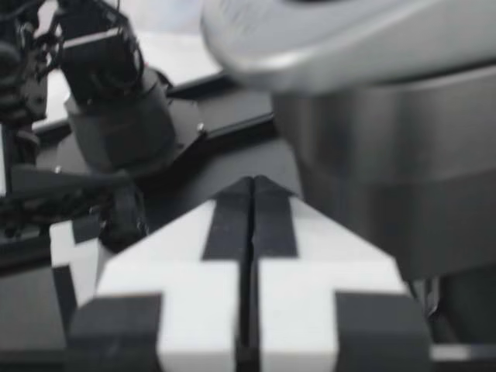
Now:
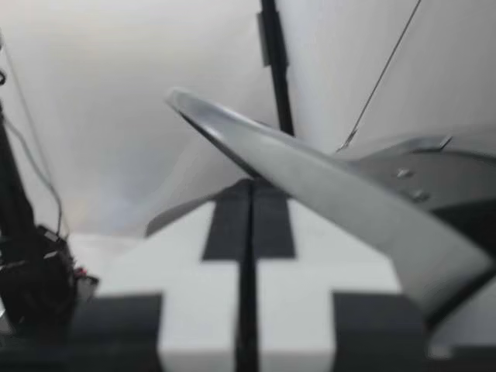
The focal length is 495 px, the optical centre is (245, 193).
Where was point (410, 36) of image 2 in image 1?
out of view
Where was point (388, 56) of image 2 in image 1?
out of view
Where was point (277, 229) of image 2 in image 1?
on the gripper
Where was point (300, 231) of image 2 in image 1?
moved
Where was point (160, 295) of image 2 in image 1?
on the gripper
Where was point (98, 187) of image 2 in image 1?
out of view
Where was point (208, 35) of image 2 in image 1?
out of view
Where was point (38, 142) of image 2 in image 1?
out of view
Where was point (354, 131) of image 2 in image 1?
out of view
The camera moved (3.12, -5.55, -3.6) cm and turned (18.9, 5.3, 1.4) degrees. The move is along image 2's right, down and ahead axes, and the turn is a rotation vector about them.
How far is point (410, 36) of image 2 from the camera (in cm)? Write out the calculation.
Same point in image 1: out of view, so can't triangulate
Depth ≈ 59.1 cm
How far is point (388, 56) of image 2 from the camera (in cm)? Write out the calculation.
Same point in image 1: out of view, so can't triangulate
Depth ≈ 62.3 cm
